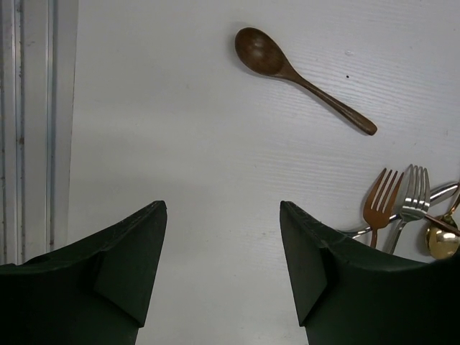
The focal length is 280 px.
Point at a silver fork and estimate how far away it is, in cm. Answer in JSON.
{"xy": [415, 203], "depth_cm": 28.8}
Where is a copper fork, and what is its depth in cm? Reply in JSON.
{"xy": [377, 211], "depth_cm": 28.4}
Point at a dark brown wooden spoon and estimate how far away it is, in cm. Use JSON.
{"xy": [257, 50], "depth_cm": 23.9}
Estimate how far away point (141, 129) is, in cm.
26.5
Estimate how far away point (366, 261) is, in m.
0.069
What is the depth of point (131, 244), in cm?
10.1
